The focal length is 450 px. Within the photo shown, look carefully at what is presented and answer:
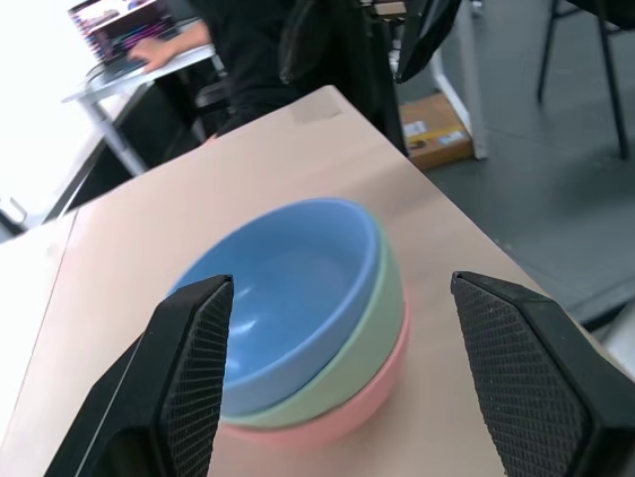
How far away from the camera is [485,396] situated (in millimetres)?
89

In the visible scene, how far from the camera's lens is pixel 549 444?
65mm

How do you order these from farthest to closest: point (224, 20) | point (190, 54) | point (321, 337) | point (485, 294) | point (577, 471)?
point (190, 54)
point (224, 20)
point (321, 337)
point (485, 294)
point (577, 471)

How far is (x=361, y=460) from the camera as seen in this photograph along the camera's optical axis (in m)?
0.22

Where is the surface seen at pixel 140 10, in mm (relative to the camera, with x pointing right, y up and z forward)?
(-515, 665, 1284)

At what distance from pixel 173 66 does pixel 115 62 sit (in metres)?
0.33

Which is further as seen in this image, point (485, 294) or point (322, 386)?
point (322, 386)

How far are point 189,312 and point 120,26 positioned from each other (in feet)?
4.93

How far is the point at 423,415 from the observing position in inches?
8.76

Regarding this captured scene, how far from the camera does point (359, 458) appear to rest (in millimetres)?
218

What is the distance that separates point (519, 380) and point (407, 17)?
196 mm

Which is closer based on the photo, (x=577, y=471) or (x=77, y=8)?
(x=577, y=471)

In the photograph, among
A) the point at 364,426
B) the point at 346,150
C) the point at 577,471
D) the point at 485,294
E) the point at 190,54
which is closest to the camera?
the point at 577,471

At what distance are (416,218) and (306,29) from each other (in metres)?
0.16

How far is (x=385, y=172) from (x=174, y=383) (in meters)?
0.36

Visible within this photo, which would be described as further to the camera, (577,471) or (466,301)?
(466,301)

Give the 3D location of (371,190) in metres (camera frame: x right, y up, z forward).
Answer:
(0.047, 0.042, 0.394)

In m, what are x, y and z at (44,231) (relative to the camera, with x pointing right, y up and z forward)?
(-0.385, 0.010, 0.611)

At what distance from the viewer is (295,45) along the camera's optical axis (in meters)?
0.24

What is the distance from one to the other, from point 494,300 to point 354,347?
0.352 feet

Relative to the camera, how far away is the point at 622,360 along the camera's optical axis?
1.195 feet

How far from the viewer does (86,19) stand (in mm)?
1287

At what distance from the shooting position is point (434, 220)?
0.33 m
